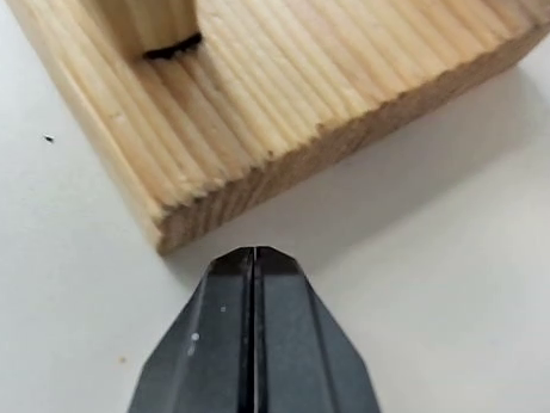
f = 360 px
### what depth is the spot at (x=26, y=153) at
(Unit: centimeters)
9.7 cm, roughly.

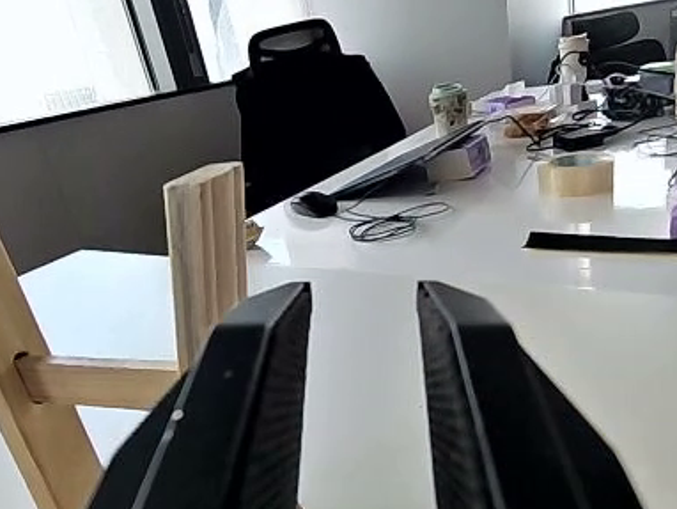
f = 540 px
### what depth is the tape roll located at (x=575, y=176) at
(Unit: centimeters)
71.2 cm, roughly.

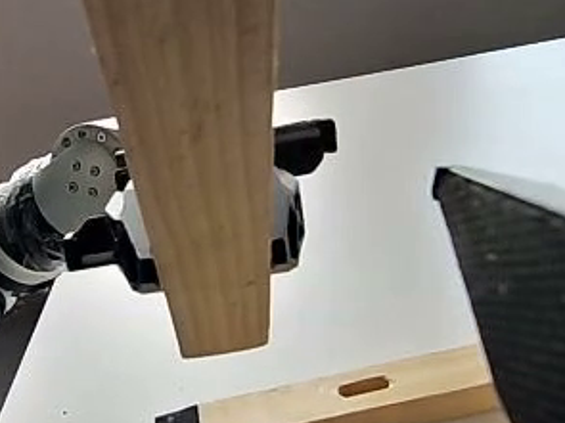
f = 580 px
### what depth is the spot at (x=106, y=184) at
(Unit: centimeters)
32.7 cm, roughly.

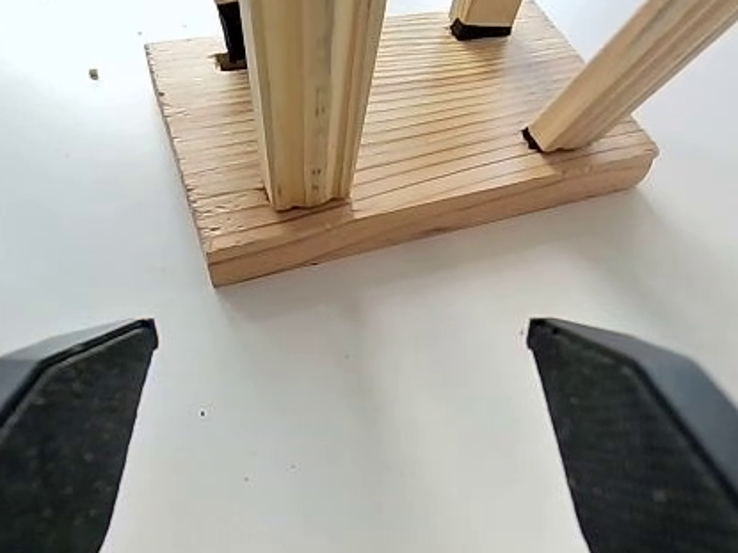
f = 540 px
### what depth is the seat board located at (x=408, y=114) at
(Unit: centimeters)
24.8 cm, roughly.

